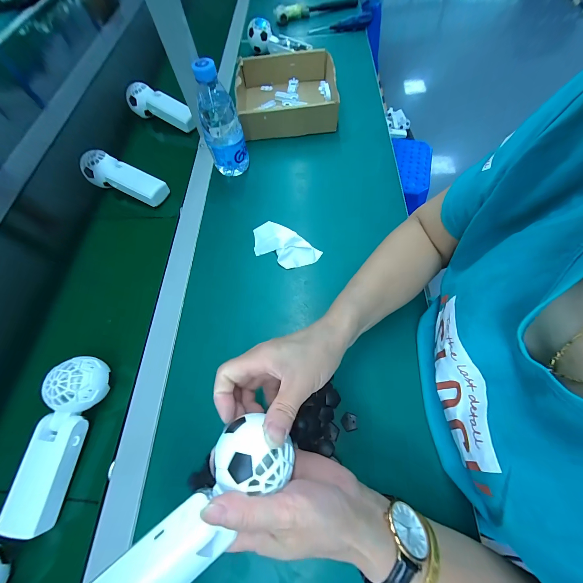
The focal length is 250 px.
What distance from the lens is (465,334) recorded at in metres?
0.219

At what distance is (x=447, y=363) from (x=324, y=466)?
0.145 metres

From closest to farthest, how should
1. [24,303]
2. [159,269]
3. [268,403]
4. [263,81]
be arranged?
1. [268,403]
2. [159,269]
3. [263,81]
4. [24,303]

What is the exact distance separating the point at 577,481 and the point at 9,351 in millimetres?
1561

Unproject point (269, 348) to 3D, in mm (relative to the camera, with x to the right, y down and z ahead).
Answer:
(-19, 49, 220)

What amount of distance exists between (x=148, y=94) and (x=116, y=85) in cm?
7.5

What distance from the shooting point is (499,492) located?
179 mm

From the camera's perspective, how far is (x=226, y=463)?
185mm

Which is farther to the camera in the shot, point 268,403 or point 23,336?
point 23,336

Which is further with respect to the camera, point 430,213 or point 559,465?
point 430,213

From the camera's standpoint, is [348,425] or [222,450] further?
[348,425]

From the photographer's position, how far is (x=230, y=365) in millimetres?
222

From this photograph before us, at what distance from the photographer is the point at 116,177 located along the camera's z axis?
17.61 inches

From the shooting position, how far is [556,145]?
0.510 ft

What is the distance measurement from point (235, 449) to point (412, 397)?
0.223 metres

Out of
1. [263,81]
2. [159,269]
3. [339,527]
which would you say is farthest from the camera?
[263,81]

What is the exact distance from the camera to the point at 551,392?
15.3cm

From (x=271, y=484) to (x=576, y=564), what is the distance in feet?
0.565

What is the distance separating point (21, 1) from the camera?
994mm

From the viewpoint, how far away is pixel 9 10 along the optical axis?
3.401ft

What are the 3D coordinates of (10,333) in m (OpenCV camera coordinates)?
(-1.123, 0.168, 1.004)

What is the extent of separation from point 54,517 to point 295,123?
660 millimetres

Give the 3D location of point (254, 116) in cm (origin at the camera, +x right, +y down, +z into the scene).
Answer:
(-7.0, -32.7, 47.2)
